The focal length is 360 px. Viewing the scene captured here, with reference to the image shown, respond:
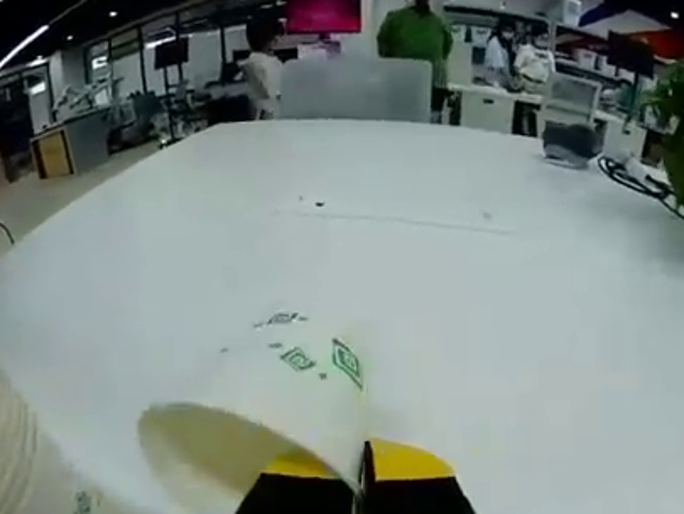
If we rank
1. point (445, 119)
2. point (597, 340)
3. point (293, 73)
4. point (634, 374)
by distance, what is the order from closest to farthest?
point (634, 374) < point (597, 340) < point (293, 73) < point (445, 119)

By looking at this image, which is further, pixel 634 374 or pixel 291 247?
pixel 291 247

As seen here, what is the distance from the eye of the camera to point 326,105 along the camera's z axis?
965 mm

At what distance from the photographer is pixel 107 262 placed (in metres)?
0.35

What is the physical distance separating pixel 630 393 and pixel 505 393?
0.337 feet

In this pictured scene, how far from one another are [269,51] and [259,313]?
2.15 metres

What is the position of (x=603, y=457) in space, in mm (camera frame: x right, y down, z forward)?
(154, 118, 142)

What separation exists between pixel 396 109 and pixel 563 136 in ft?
1.54

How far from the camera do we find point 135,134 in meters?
4.41

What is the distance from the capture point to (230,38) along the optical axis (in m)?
4.59

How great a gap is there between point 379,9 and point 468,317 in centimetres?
509.6

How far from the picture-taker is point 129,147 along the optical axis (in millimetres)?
4357

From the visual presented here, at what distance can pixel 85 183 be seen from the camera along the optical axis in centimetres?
320.7

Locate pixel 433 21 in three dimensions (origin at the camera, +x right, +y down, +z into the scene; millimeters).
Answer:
(557, -1500, 1829)

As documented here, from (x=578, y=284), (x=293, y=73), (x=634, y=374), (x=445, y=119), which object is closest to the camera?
(x=634, y=374)

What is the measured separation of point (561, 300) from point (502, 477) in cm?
18.1

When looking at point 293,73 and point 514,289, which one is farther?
point 293,73

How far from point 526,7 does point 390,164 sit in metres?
5.10

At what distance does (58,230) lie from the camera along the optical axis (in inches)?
17.18

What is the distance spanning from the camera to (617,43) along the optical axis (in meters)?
2.37

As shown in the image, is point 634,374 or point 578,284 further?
point 578,284

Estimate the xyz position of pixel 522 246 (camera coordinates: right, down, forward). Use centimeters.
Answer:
(19.4, -1.3, 34.7)

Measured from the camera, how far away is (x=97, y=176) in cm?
335.8
